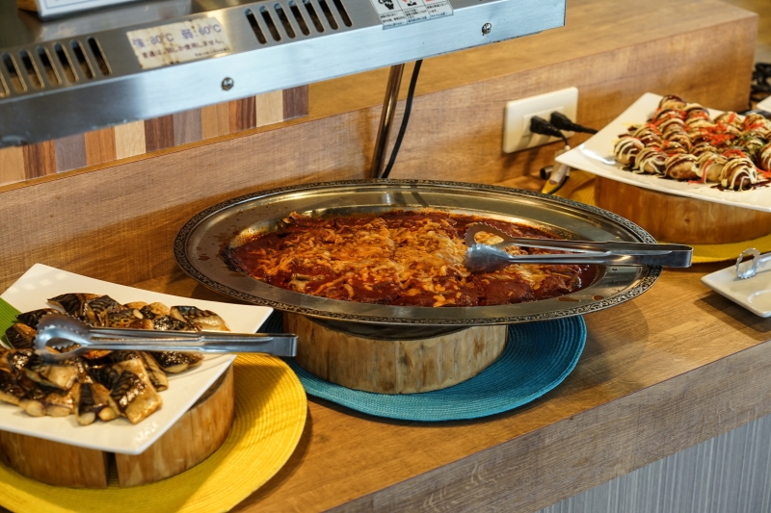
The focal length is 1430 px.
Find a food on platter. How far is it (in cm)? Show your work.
Pixel: (397, 261)
Edges: (226, 249), (594, 275)
Size in the image = √((594 - 226)² + (275 - 249)²) = 369 px
Actual size ≈ 42.1 cm
Depth = focal length · actual size / size in the image = 1430 · 42.1 / 369 = 163.2 cm
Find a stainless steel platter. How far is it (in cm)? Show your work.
Pixel: (410, 195)
Edges: (174, 242), (660, 269)
Size in the image = √((660 - 174)² + (269 - 242)²) = 487 px
Actual size ≈ 58.1 cm
Depth = focal length · actual size / size in the image = 1430 · 58.1 / 487 = 170.6 cm
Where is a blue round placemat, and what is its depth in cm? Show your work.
Pixel: (479, 393)
Edges: (308, 393), (577, 361)
Size in the image = √((577 - 308)² + (393 - 361)²) = 271 px
Actual size ≈ 29.5 cm
Depth = focal length · actual size / size in the image = 1430 · 29.5 / 271 = 155.7 cm
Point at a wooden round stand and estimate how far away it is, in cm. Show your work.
Pixel: (395, 357)
Edges: (297, 353), (495, 359)
Size in the image = √((495 - 297)² + (359 - 353)²) = 198 px
Actual size ≈ 21.4 cm
Depth = focal length · actual size / size in the image = 1430 · 21.4 / 198 = 154.6 cm
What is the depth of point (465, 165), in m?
2.011
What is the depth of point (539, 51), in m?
2.092
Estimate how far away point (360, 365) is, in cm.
152.9
